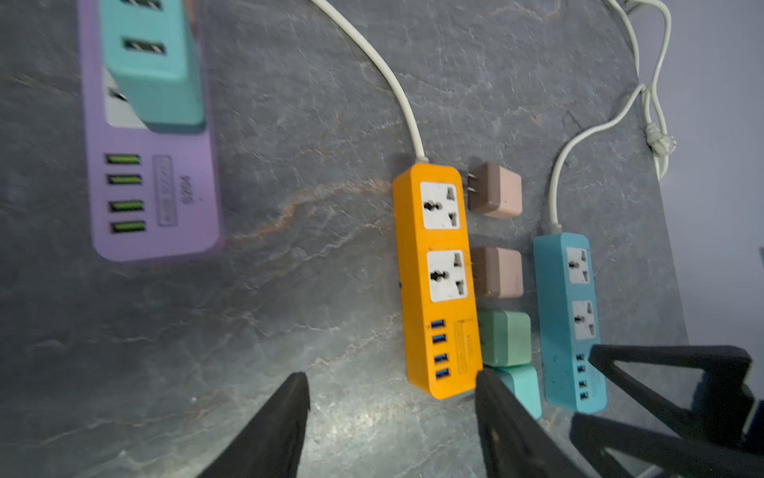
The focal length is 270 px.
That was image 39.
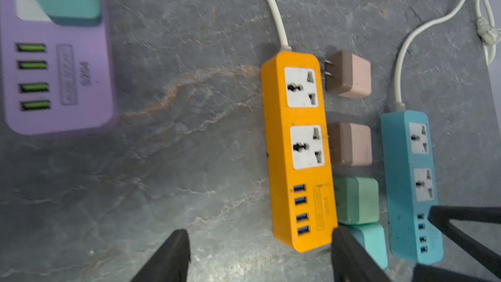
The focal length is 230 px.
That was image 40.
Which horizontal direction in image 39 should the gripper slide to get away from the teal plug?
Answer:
left
